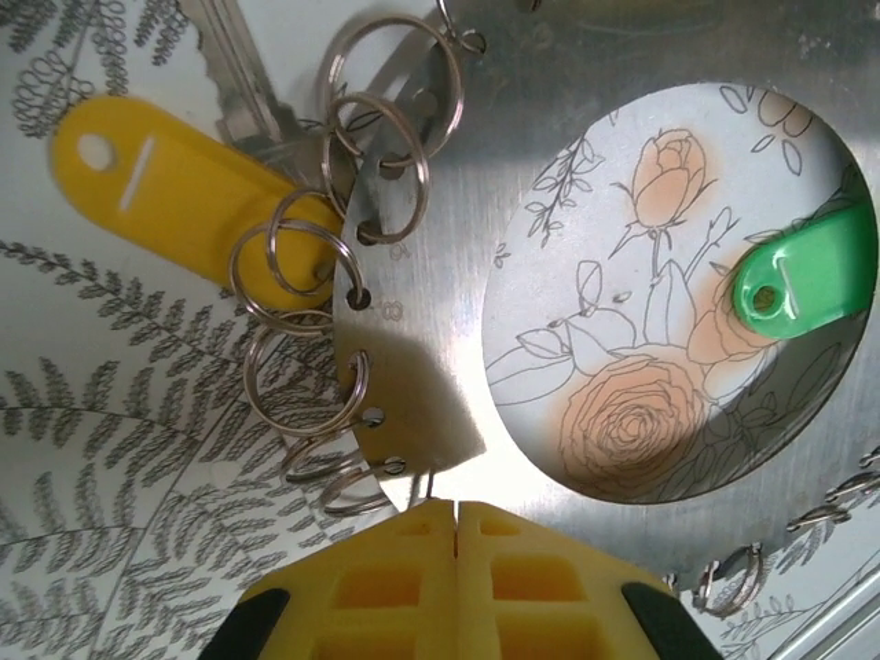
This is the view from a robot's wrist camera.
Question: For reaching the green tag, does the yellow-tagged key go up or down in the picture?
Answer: Down

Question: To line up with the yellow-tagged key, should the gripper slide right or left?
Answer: Left

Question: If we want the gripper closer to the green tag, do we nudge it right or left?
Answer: Right

